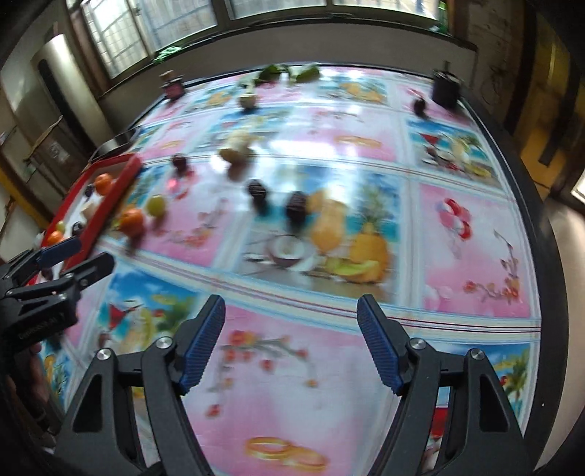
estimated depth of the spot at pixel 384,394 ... 108 mm.
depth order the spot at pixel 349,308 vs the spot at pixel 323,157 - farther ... The spot at pixel 323,157.
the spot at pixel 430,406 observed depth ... 41 mm.
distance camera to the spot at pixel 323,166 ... 217 mm.
